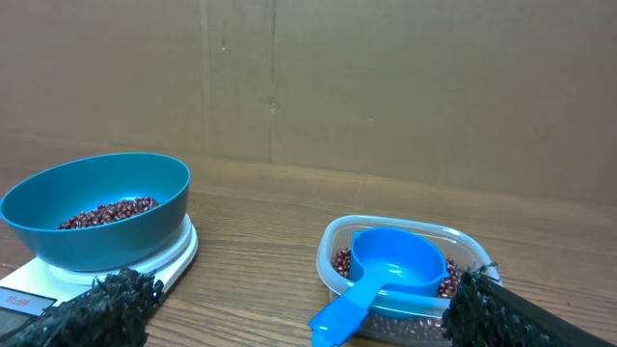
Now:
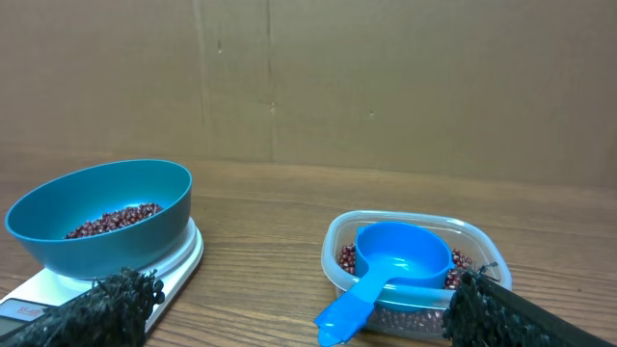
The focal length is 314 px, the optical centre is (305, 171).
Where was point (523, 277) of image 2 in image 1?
[514, 288]
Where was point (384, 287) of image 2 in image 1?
[378, 293]
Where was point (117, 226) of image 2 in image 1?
[112, 218]
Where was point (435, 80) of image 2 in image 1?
[436, 89]
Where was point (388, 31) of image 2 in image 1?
[393, 38]
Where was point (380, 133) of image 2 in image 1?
[379, 139]
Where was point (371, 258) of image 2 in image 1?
[366, 263]
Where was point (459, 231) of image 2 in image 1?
[454, 241]
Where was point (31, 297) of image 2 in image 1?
[20, 286]
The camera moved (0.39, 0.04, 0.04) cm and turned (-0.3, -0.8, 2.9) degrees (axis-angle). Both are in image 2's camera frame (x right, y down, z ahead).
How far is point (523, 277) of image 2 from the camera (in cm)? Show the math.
Match in image 1: (514, 288)
Lens distortion: small
With the camera's turn undone = (514, 288) rotated by (0.3, 0.8, -2.9) degrees = (526, 276)
Shift in x = 526 − 523 = 3 px, too small to triangulate
Estimated depth ≈ 35.5 cm
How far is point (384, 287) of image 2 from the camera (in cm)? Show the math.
Match in image 1: (378, 293)
Lens distortion: small
With the camera's turn undone = (378, 293) rotated by (0.3, 0.8, -2.9) degrees = (389, 288)
Shift in x = 389 − 384 = 5 px, too small to triangulate
Estimated depth ≈ 24.4 cm
